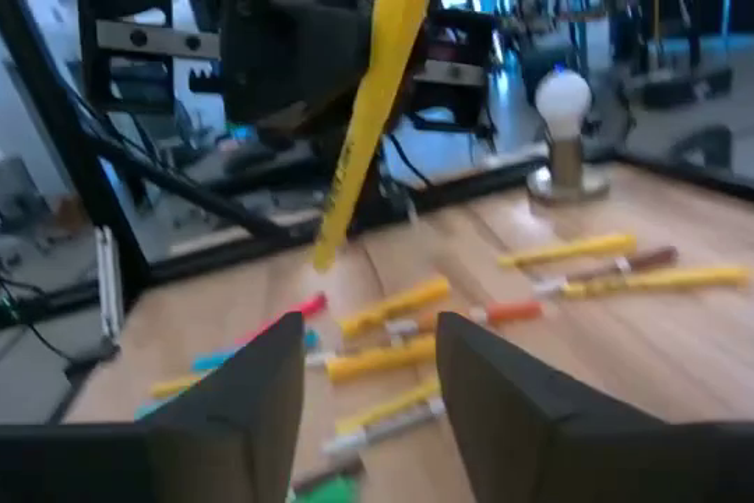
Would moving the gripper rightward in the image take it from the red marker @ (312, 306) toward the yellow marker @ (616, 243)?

yes

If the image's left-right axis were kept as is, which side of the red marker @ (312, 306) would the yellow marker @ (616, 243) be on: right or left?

right

